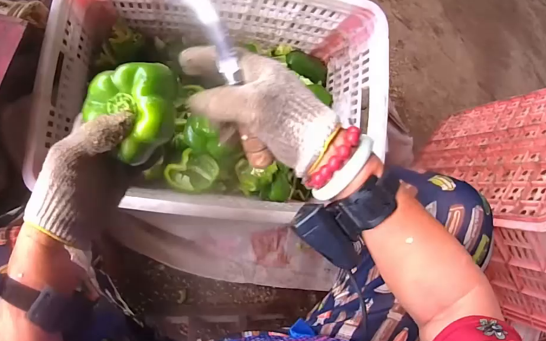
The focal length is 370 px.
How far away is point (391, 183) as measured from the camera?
0.30 meters

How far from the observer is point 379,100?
539 mm

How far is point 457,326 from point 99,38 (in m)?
0.70

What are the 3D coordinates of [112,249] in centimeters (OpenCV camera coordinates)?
(-33.5, 16.7, 70.3)

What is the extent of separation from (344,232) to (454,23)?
906 mm

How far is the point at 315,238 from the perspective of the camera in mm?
314

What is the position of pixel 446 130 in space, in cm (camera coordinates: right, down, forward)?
(43.3, -9.8, 82.4)

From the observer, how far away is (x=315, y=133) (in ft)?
0.94

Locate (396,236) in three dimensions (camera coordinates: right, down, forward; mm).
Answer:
(109, 55, 301)

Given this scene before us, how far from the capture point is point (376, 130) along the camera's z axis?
539mm

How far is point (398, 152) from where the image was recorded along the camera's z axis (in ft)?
2.80

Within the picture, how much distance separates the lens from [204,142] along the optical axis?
623 millimetres

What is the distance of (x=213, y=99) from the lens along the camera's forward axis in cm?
29.3

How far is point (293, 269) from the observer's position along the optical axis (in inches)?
31.24
